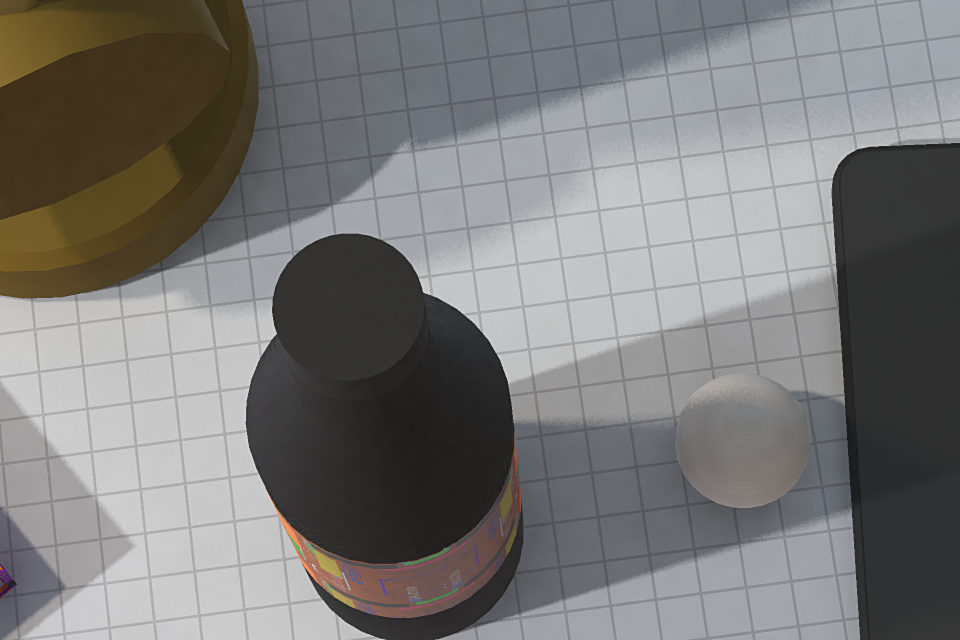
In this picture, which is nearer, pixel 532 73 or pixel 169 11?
pixel 169 11

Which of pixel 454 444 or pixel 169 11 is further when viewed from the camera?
pixel 169 11

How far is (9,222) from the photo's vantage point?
0.832 metres

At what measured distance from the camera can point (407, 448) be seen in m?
0.672

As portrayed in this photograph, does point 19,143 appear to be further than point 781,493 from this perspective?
No

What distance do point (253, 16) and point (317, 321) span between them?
27.8 centimetres

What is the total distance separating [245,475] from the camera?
2.783 feet

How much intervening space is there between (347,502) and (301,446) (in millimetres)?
18

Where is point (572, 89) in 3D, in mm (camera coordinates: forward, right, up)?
(873, 26, 64)

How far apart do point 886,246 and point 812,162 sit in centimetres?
3.3

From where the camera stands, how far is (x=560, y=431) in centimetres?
84.9

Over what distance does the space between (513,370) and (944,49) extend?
150 millimetres

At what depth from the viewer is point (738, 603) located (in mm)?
835

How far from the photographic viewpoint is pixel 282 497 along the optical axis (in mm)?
702

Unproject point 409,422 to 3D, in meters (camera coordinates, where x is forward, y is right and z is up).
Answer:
(0.662, -0.015, -0.022)

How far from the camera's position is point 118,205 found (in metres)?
0.832

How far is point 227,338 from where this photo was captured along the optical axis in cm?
85.8

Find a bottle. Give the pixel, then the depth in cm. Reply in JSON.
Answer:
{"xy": [386, 443], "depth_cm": 66.8}
